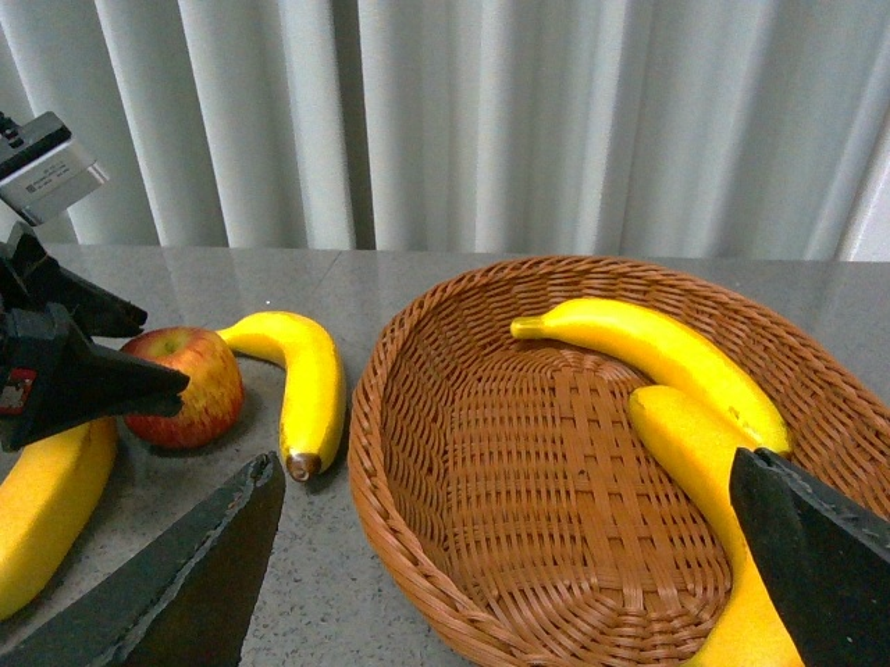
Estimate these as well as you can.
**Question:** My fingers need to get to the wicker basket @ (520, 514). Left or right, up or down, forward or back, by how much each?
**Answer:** Right by 2.9 cm / down by 14.7 cm / forward by 12.2 cm.

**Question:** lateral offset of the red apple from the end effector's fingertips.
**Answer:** Left by 15.9 cm.

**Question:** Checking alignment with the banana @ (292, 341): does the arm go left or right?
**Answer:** Left.

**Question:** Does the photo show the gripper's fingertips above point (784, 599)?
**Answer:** Yes.

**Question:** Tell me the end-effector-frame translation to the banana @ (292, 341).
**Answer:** Left by 11.5 cm / down by 12.3 cm / forward by 25.5 cm.

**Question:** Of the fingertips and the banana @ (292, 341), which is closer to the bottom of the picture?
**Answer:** The fingertips.

